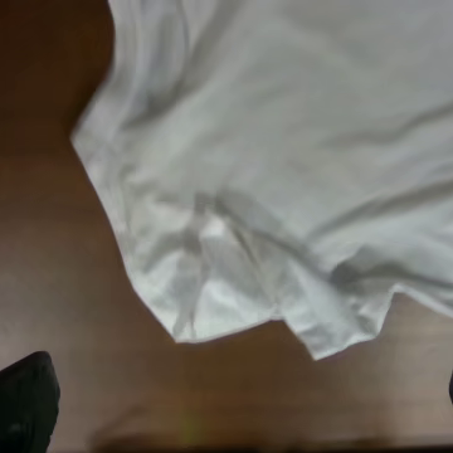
Compute the depth of the crumpled sleeve at pixel (246, 272) in camera coordinates.
13.9 inches
how much to nudge the hand left or right for the crumpled sleeve at pixel (246, 272)
left by 0.4 inches
